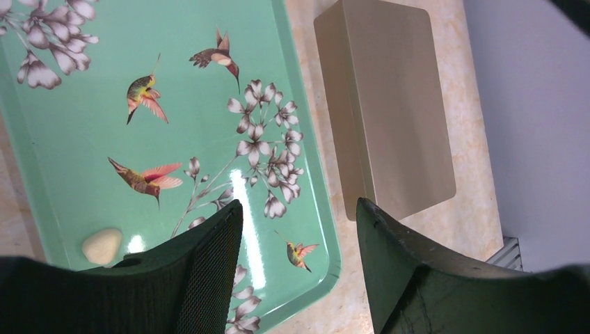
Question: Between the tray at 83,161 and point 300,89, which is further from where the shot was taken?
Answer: point 300,89

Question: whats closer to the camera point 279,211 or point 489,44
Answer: point 279,211

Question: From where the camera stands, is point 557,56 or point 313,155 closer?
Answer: point 313,155

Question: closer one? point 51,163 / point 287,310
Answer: point 51,163

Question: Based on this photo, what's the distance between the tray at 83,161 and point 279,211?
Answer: approximately 221 millimeters

